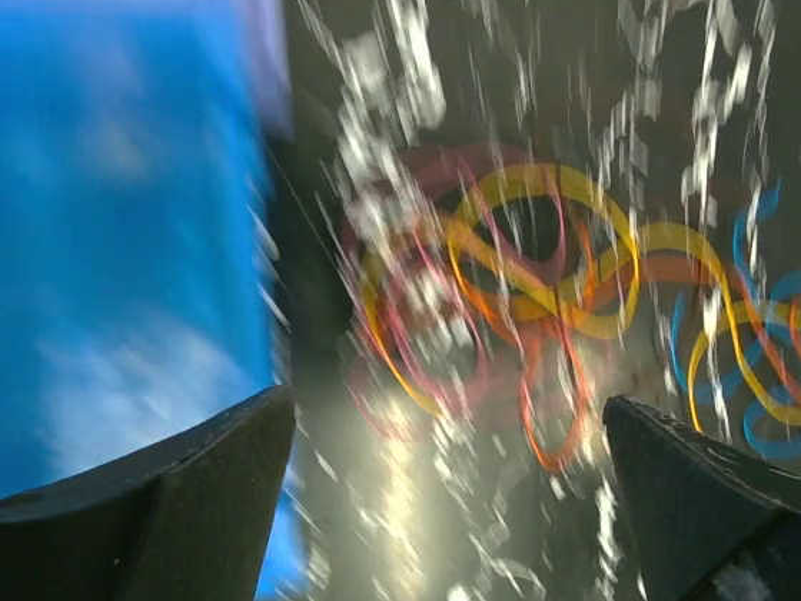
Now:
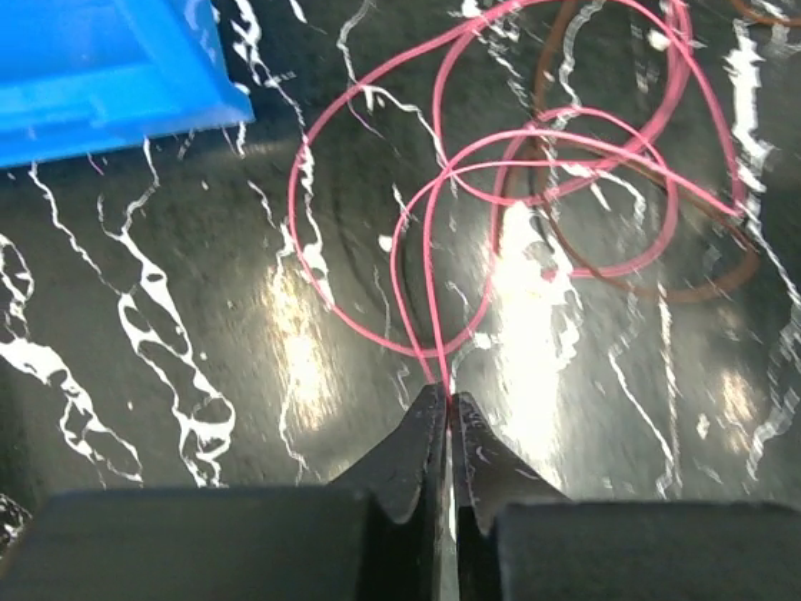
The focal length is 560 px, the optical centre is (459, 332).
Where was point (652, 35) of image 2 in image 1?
[553, 484]
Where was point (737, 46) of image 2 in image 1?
[602, 490]
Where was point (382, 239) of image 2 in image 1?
out of view
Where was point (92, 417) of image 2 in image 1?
out of view
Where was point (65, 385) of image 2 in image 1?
out of view
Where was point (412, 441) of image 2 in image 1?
on the gripper
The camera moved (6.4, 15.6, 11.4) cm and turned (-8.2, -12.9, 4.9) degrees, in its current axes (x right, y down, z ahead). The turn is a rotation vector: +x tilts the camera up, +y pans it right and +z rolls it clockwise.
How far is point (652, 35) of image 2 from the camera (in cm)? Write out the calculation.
In image 1: (553, 484)
Lens distortion: small
Corrected for the turn = (553, 484) rotated by (8.2, 12.9, -4.9) degrees = (696, 393)
Disparity in y = 393 − 35 = 358 px
Pixels from centre = 393 − 332 = 61 px
Depth = (focal length × move down − pixels from centre × move ahead) / disparity = (560 × 15.6 − 61 × 11.4) / 358 = (8736 − 695.4) / 358 = 8040.6 / 358 = 22.5 cm
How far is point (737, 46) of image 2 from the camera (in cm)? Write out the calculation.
In image 1: (602, 490)
Lens distortion: small
Corrected for the turn = (602, 490) rotated by (8.2, 12.9, -4.9) degrees = (751, 397)
Disparity in y = 397 − 46 = 351 px
Pixels from centre = 397 − 332 = 65 px
Depth = (focal length × move down − pixels from centre × move ahead) / disparity = (560 × 15.6 − 65 × 11.4) / 351 = (8736 − 741) / 351 = 7995 / 351 = 22.8 cm
